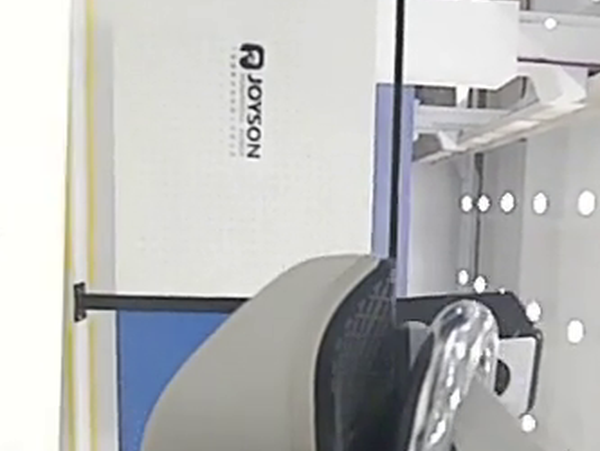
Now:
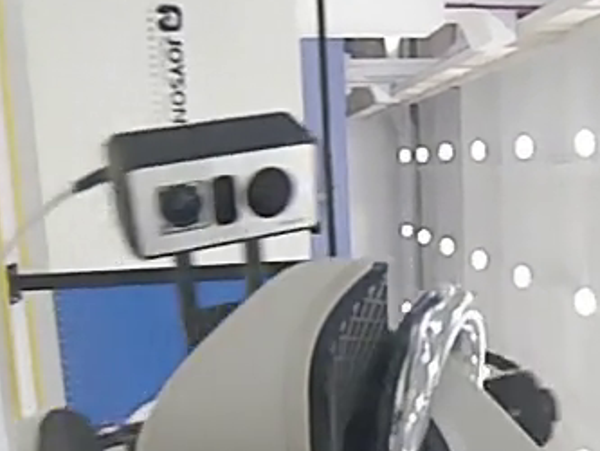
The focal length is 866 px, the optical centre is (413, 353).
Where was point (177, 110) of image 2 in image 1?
[252, 145]
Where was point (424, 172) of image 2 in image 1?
[484, 221]
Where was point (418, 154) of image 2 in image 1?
[480, 203]
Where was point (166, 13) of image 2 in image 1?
[249, 52]
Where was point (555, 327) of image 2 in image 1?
out of view
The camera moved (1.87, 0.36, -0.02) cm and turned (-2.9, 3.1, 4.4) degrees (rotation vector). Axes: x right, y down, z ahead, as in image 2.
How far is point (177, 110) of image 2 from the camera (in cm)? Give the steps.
Match in image 1: (252, 145)
Lens distortion: small
Corrected for the turn = (252, 145) rotated by (2.9, -3.1, -4.4) degrees = (183, 110)
Shift in x = 183 - 177 = 6 px, too small to triangulate
Estimated depth ≈ 306.7 cm
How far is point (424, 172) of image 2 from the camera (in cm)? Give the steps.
Match in image 1: (484, 221)
Lens distortion: small
Corrected for the turn = (484, 221) rotated by (2.9, -3.1, -4.4) degrees = (425, 173)
Shift in x = 425 - 424 = 1 px, too small to triangulate
Estimated depth ≈ 714.4 cm
